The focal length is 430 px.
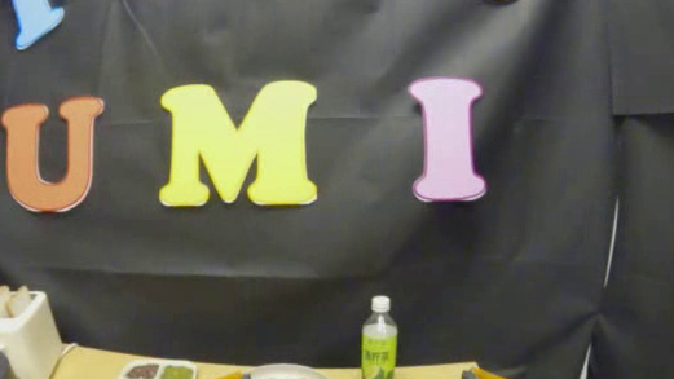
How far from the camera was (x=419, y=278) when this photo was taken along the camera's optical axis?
0.919 meters

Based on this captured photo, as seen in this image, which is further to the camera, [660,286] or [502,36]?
[502,36]

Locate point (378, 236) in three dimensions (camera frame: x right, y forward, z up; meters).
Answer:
(0.092, 0.912, -0.117)

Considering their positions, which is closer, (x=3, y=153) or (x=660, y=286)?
(x=660, y=286)

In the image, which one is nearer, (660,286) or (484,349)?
(660,286)

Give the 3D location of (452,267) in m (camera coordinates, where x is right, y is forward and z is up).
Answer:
(0.268, 0.923, -0.202)

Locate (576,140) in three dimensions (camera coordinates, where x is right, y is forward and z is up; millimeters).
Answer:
(610, 931, 153)

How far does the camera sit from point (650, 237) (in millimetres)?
782

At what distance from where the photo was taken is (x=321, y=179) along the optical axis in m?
0.925

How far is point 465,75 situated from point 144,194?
0.818 m

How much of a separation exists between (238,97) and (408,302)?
2.178 ft

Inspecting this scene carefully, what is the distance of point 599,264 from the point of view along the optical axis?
0.924m

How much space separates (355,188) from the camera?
920 mm

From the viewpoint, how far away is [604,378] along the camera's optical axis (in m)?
0.832

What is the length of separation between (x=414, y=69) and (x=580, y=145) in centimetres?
47.7

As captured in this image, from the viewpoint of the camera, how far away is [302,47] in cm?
92.5

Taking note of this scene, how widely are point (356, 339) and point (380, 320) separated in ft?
0.894

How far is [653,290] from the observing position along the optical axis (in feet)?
2.424

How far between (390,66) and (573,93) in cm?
49.4

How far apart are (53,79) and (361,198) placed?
33.00 inches

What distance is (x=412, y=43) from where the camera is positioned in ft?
3.066
